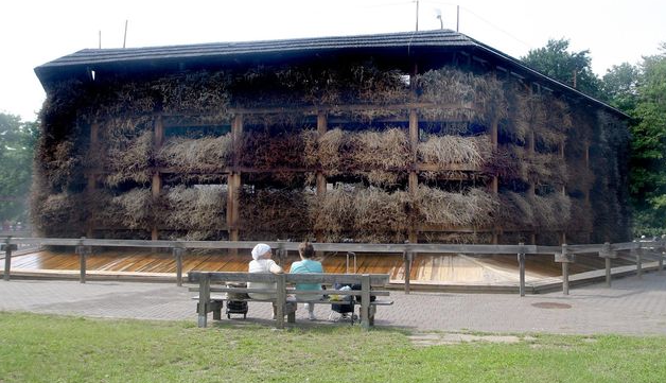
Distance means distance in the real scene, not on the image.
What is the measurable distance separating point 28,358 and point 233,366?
2.18m

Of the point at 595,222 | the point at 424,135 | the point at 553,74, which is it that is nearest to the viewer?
the point at 424,135

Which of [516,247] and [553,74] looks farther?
[553,74]

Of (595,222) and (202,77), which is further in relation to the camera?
(595,222)

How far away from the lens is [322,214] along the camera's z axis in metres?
15.8

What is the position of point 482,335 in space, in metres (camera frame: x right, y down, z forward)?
(1.98, 1.92, 7.60)

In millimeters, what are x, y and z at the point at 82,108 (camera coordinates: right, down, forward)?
(-8031, -2649, 18340)

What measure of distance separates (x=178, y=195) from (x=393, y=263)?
678 centimetres

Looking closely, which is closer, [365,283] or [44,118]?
[365,283]

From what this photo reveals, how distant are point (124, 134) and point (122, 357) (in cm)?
1302

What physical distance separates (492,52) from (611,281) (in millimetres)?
6961

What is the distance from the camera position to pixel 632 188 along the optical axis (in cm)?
3175

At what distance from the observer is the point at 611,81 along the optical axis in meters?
55.2

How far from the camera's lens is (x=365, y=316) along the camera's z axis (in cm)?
795

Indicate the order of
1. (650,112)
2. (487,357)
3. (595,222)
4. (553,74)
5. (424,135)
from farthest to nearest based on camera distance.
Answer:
(553,74) > (650,112) > (595,222) > (424,135) > (487,357)

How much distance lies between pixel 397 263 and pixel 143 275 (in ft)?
21.1

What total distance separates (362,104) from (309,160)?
2207mm

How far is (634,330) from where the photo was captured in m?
8.07

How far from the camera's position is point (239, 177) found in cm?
1688

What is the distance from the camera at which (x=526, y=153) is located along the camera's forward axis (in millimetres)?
18222

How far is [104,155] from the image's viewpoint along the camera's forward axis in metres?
17.9

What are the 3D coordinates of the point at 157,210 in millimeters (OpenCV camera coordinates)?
(-5237, 569, 17088)

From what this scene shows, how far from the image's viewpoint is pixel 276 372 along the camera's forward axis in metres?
5.71
